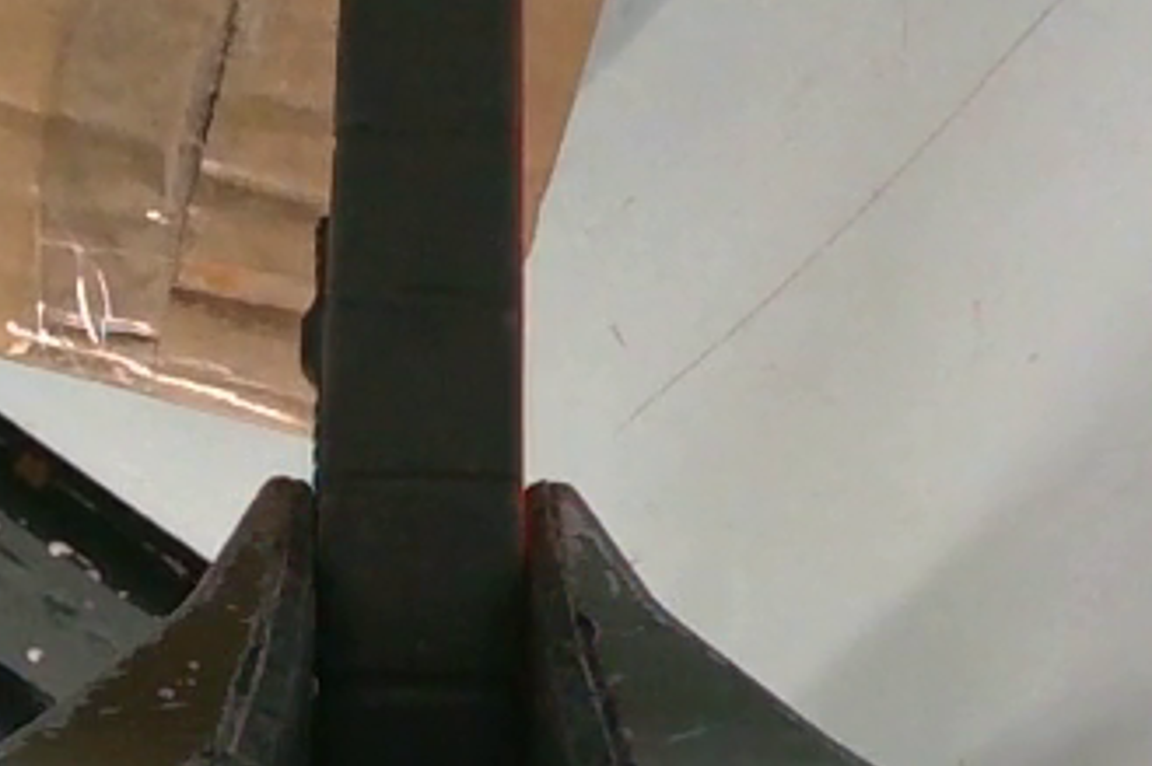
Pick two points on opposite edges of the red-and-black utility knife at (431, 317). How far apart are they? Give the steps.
Physical size ≈ 1.7 cm
Opposite edges: (318, 319), (521, 317)
Apparent size = sqrt((521 - 318)^2 + (319 - 317)^2) = 203 px
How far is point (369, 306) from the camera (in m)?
0.13
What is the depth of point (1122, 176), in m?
0.34
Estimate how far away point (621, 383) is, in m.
0.37
